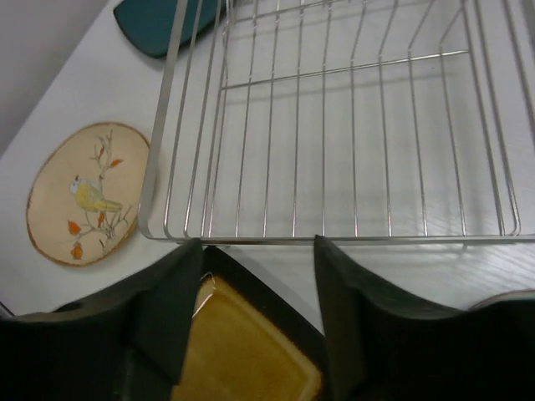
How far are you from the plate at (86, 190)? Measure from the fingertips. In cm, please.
39.4 cm

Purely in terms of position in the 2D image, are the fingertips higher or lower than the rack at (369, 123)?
lower

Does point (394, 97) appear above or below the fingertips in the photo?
above

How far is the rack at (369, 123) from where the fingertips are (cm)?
26.6 cm

